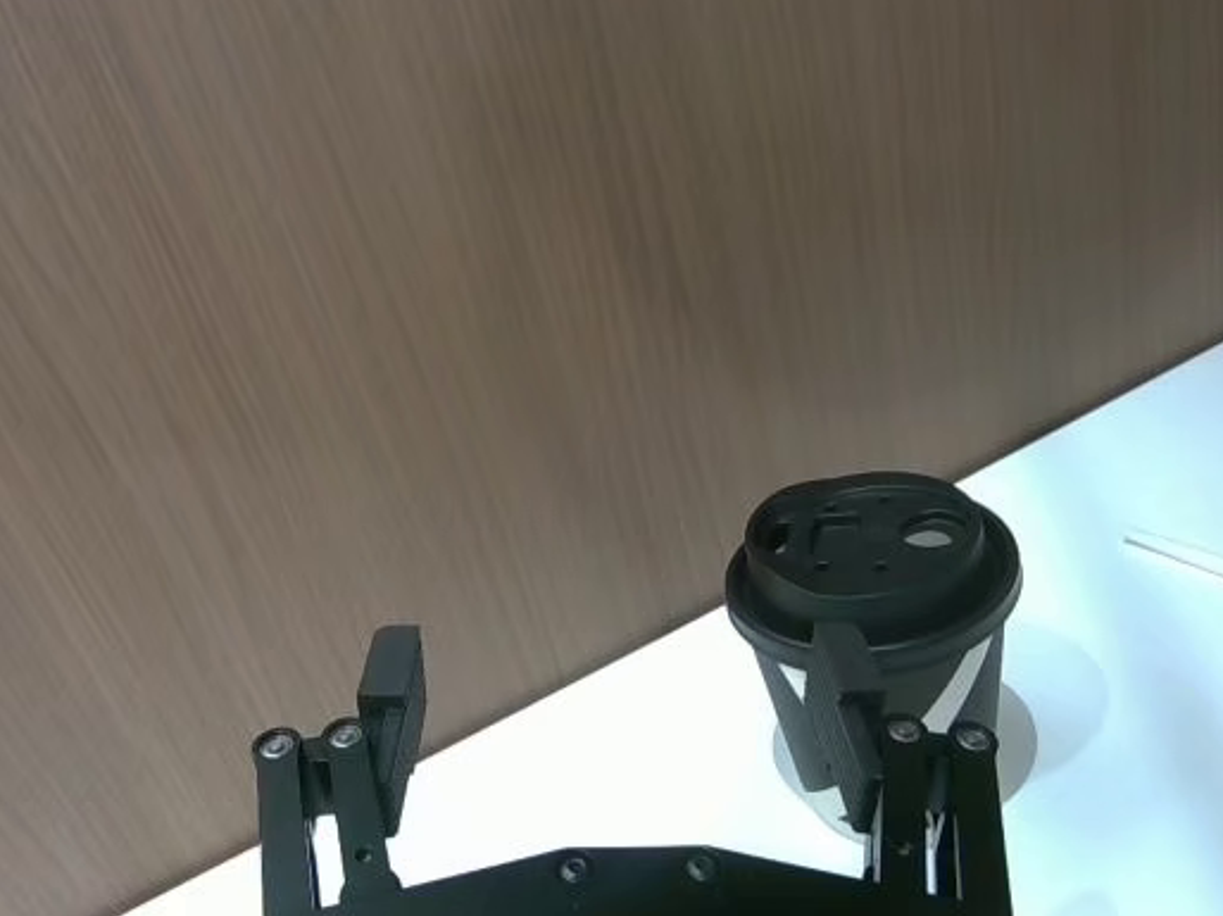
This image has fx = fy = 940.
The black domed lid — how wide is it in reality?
8.5 cm
